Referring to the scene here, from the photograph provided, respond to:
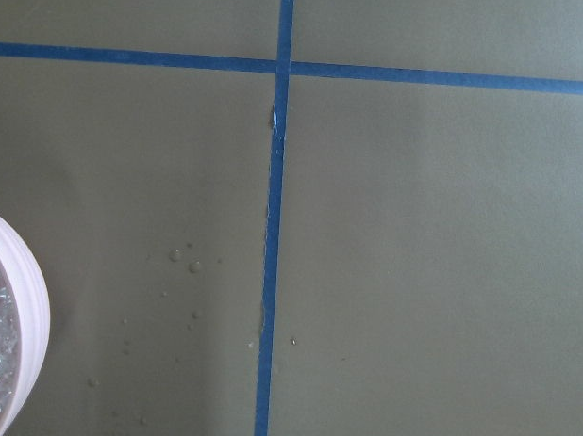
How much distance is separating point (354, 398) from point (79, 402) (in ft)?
0.691

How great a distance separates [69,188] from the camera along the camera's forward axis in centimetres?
32.9

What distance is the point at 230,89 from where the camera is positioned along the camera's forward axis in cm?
33.1

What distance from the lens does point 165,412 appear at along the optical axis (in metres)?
0.335

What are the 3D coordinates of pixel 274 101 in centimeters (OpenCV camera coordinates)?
(-1.3, -8.9, 33.3)

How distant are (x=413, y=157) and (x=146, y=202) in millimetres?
208

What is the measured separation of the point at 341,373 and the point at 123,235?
0.198m

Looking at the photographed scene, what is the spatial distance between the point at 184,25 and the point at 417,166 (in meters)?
0.207

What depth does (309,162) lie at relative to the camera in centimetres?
33.5

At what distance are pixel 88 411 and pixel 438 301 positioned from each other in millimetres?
282

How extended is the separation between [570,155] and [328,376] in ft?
0.842

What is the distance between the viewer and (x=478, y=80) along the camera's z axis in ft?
1.109

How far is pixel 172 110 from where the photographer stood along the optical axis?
1.083 ft

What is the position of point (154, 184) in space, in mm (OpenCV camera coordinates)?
(-104, -26, 331)

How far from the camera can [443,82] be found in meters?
0.337

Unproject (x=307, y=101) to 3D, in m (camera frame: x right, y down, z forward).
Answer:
(0.012, -0.090, 0.333)

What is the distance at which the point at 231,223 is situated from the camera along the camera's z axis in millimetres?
334

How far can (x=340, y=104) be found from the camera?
33.4 centimetres
